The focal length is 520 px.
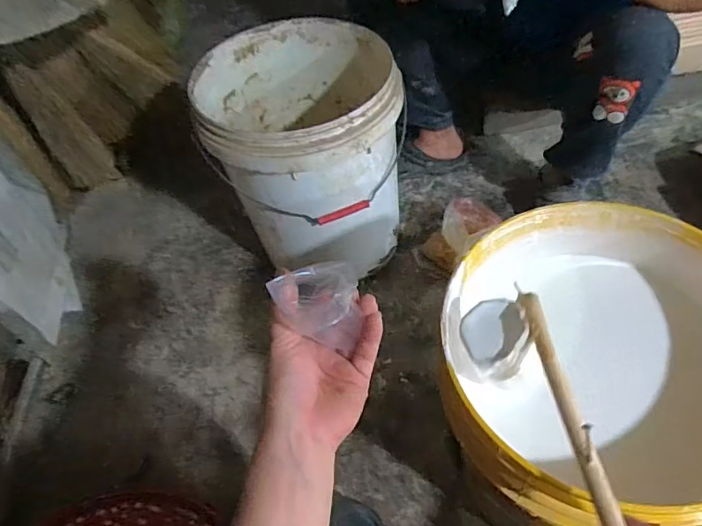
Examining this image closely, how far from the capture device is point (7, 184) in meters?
0.867

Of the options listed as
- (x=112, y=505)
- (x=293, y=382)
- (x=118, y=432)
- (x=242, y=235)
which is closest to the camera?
(x=293, y=382)

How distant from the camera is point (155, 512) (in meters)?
0.728

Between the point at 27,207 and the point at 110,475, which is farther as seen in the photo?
the point at 27,207

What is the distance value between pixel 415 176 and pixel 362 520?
2.883ft

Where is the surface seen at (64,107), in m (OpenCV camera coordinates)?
(-0.511, -0.280, 1.015)

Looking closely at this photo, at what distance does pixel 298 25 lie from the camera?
2.910ft

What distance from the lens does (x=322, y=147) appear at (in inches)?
27.97

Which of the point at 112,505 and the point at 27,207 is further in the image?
the point at 27,207

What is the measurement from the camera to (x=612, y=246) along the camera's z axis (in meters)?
0.572

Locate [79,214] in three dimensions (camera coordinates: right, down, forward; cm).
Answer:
(-59.6, -10.6, 123.2)

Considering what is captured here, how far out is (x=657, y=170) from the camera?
1051mm

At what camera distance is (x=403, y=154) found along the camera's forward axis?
1.097 meters

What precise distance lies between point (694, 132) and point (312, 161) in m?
0.931

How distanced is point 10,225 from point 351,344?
683 millimetres

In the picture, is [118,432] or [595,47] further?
[118,432]

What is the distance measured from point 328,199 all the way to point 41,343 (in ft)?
1.540

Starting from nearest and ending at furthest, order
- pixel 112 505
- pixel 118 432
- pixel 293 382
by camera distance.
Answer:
pixel 293 382
pixel 112 505
pixel 118 432

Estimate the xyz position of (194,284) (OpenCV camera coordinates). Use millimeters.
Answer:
(-299, 44, 1049)

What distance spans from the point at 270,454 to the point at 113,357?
72.9 cm

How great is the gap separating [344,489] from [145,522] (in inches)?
10.47

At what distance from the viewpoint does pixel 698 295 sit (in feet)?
1.717

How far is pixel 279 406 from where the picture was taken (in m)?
0.342
